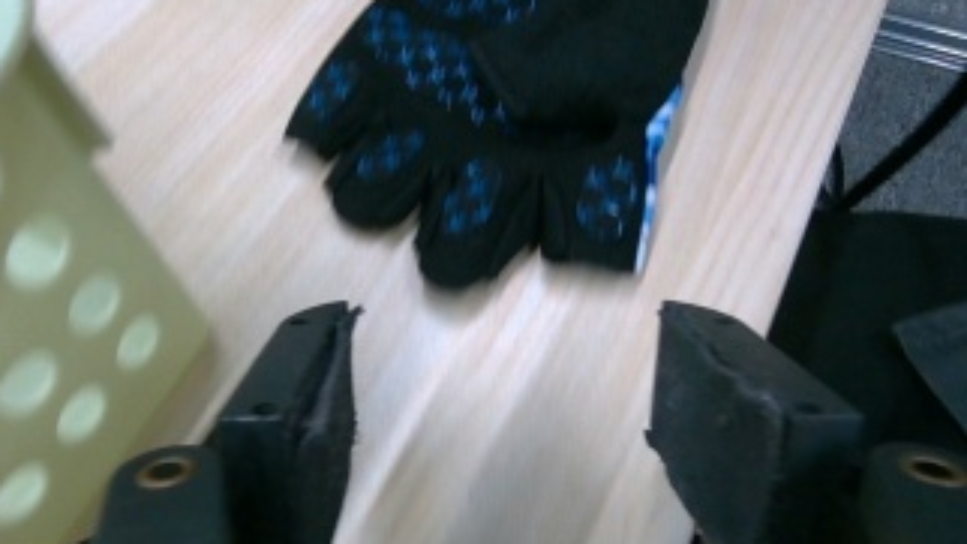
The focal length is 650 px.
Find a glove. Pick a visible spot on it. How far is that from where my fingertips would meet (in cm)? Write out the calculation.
Where the fingertips would meet: pixel (509, 347), depth ≈ 11.4 cm
Glove: pixel (494, 82), depth ≈ 15.1 cm
Ahead = object depth - fingertip depth = 15.1 - 11.4 = 3.7 cm
Right of the fingertips ≈ 0.0 cm
Down from the fingertips ≈ -5.9 cm
Distance = √(ahead² + right² + down²) = √(3.7² + 0.0² + (-5.9)²) = 7.0 cm
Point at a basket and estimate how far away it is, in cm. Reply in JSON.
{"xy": [13, 326], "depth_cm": 8.8}
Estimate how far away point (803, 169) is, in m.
0.154
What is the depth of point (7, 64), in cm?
6.4
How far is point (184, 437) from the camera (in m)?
0.131
